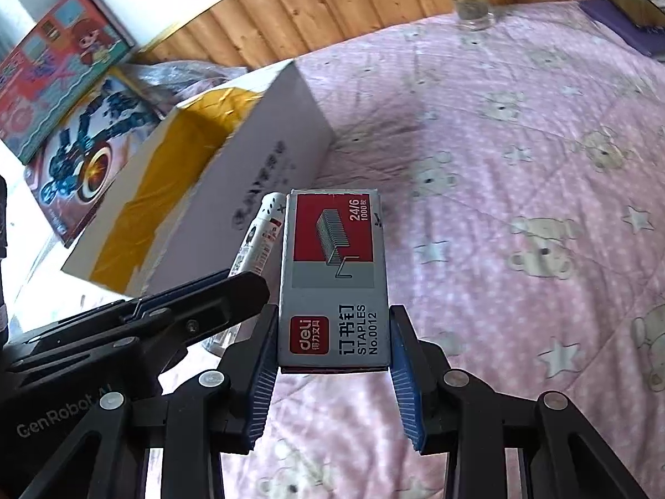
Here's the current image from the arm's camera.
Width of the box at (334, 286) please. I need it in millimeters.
About 36mm.
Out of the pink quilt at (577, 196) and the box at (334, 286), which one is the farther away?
The pink quilt is deeper.
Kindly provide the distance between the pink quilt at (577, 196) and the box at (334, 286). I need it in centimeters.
My estimate is 23.0cm.
